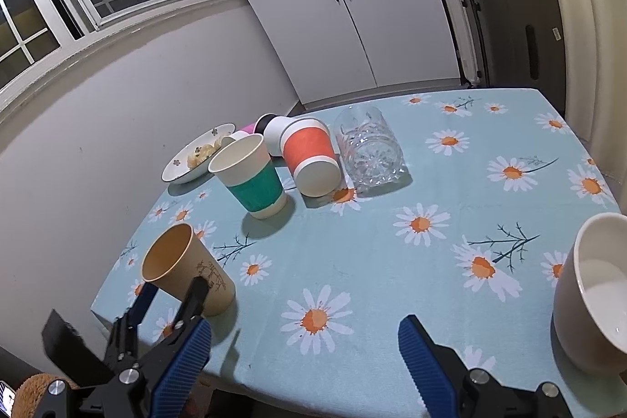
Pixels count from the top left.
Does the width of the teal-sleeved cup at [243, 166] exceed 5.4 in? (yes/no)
no
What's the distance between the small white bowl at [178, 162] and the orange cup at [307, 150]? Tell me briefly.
Straight-line distance, the small white bowl at [178, 162] to the orange cup at [307, 150]: 18.2 in.
